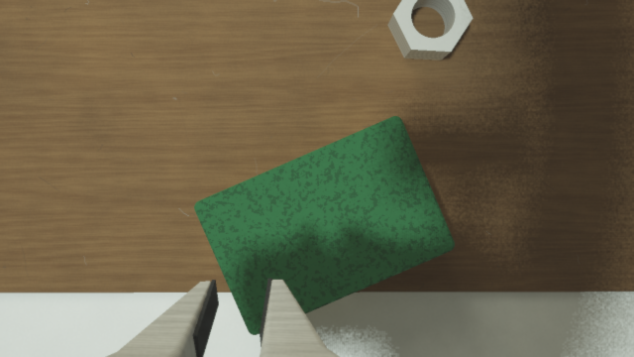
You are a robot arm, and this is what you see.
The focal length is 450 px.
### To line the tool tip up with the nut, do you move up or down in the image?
up

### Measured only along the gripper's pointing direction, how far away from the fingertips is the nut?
about 0.129 metres

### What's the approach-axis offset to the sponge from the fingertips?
about 0.083 metres

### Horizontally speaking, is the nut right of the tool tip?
yes

